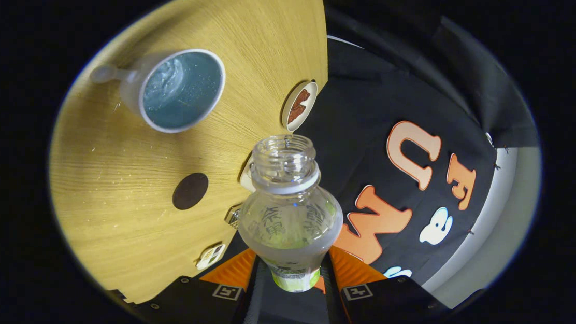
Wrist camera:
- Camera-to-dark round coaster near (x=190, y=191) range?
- It's 33.6cm away.
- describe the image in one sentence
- A fisheye view of a gripper with orange fingers at a clear plastic bottle, with a cup and a dark round spot on a wooden surface to the left and orange letters on black material to the right.
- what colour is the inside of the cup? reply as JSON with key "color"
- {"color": "blue"}
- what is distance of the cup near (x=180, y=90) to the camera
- 14.1cm.
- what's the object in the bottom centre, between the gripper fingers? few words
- clear plastic bottle, no cap
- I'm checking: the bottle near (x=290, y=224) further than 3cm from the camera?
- Yes
